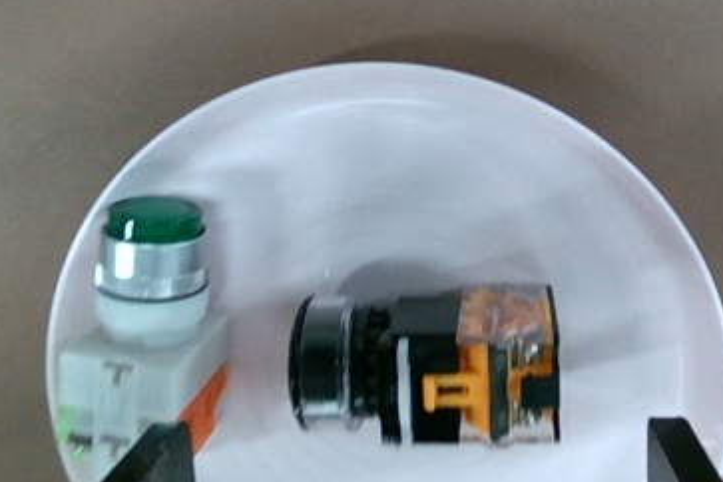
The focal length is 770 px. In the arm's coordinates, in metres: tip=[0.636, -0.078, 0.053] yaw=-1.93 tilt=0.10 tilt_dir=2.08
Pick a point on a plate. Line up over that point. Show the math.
Plate: at (361, 180)
Going straight down, the gripper lands at: (431, 378)
Error right in the picture ≈ -0.021 m
Error up in the picture ≈ 0.042 m
Picture right, in the arm's axes = (cos(yaw), sin(yaw)) = (cos(-1.93), sin(-1.93)) = (-0.352, -0.936)
Picture up, in the arm's axes = (-sin(yaw), cos(yaw)) = (0.936, -0.352)
Move = error right × picture right + error up × picture up = -0.021 × (-0.352, -0.936) + 0.042 × (0.936, -0.352) = (0.047, 0.005) m
New position = tip + move = (0.636, -0.078) + (0.047, 0.005) = (0.683, -0.073) m
Distance to move = √(0.047² + 0.005²) = 0.047 m
Lined up before moving (within 0.02 m)? 0.047 ≥ 0.02, so no
